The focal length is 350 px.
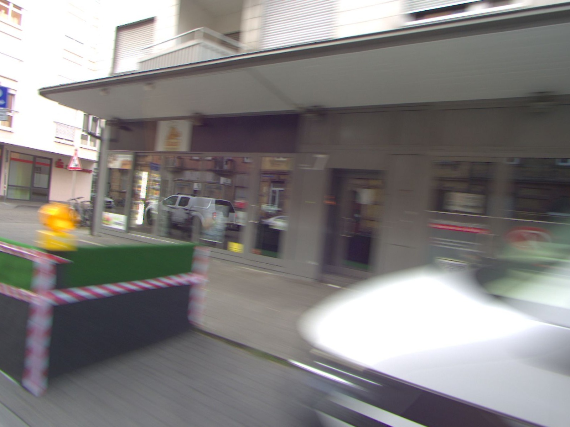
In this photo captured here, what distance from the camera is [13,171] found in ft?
73.4

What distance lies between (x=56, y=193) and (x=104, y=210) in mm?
17313

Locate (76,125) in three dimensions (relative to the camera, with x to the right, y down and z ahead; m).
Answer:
(-13.63, -5.50, 22.80)

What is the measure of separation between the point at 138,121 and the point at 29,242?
4.10 meters

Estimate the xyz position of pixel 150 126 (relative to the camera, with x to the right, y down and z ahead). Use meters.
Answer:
(-3.75, -2.30, 9.73)

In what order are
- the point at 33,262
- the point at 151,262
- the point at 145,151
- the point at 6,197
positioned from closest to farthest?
1. the point at 33,262
2. the point at 151,262
3. the point at 145,151
4. the point at 6,197

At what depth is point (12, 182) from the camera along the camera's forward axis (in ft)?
73.2

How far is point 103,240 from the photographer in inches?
399

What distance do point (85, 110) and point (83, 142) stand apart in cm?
1597

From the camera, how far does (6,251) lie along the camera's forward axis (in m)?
7.10

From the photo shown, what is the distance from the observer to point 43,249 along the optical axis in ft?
25.4

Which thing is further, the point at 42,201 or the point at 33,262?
the point at 42,201

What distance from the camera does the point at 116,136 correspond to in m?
10.4

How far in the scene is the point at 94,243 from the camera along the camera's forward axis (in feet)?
30.3

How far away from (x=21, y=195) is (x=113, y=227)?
17.5 m

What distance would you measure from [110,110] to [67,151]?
15970 millimetres

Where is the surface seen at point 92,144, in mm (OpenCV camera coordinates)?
(-13353, -4556, 24061)

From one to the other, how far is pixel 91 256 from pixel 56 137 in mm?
18325

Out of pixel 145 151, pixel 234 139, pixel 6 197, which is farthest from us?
pixel 6 197

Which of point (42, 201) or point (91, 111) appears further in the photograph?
point (42, 201)

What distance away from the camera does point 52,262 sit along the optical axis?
21.6ft

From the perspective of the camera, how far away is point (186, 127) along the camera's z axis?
9.02 metres

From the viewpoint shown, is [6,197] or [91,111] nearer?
[91,111]
